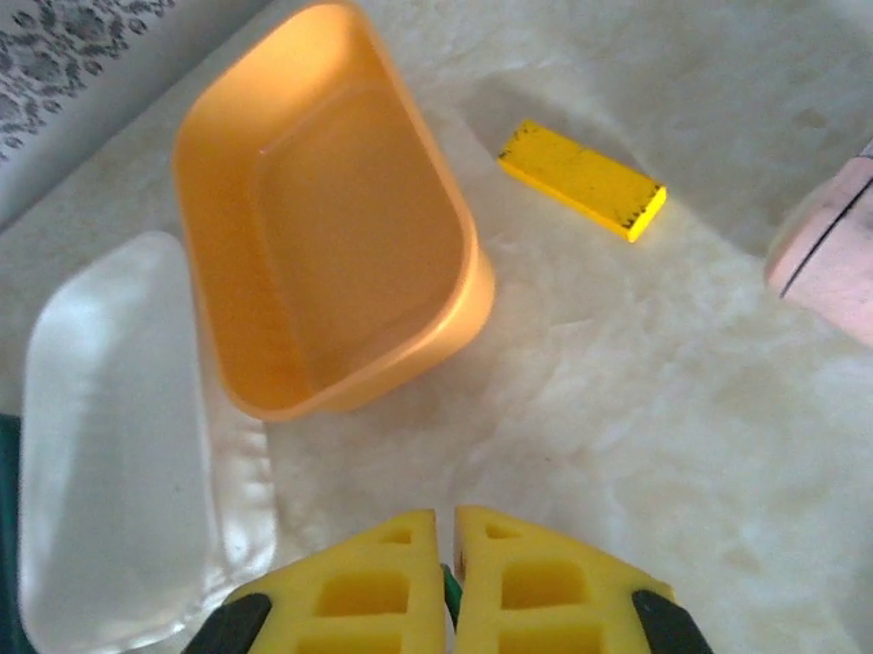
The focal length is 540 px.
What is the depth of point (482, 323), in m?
0.290
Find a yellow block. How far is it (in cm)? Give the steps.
Location: (619, 198)
Edge pixels: (568, 203), (596, 153)
Size in the image = sqrt((596 - 568)^2 + (203 - 153)^2) = 57 px
Actual size ≈ 3.0 cm
Depth = focal length * actual size / size in the image = 540 * 3.0 / 57 = 28.4 cm
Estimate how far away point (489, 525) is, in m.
0.082
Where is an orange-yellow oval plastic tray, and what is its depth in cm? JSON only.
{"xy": [344, 275], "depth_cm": 35.0}
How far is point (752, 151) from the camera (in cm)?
26.1
